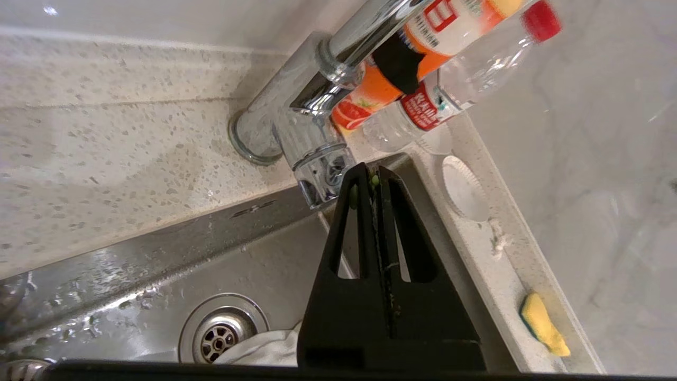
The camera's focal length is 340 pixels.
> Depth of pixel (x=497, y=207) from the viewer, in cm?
Looks like 52.7 cm.
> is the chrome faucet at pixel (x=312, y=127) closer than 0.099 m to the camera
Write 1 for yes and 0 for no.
0
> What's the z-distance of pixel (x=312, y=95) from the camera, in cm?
22.0 cm.
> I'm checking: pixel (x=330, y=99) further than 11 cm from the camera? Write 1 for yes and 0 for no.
1
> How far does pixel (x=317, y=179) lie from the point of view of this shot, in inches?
It's roughly 8.9 in from the lens.
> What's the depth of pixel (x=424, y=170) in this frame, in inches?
18.6 in from the camera.
